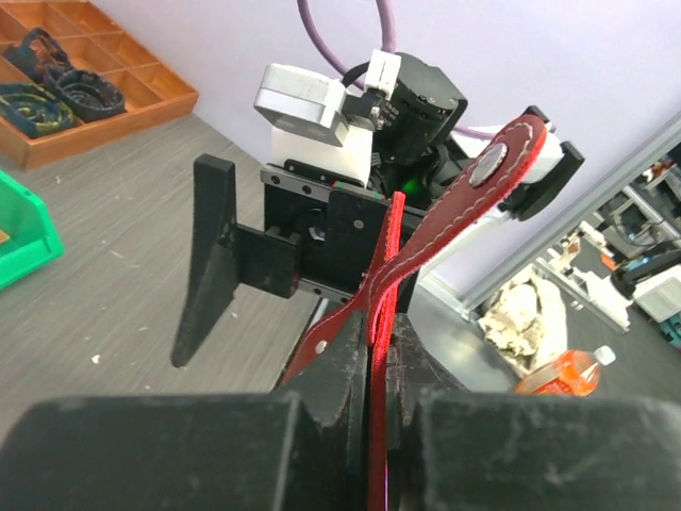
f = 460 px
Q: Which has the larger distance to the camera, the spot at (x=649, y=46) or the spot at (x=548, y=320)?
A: The spot at (x=548, y=320)
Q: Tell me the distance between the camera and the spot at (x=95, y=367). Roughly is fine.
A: 21 inches
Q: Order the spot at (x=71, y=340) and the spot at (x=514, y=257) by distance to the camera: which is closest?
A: The spot at (x=71, y=340)
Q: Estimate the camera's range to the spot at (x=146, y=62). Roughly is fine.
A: 35 inches
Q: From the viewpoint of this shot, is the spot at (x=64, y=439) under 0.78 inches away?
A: No
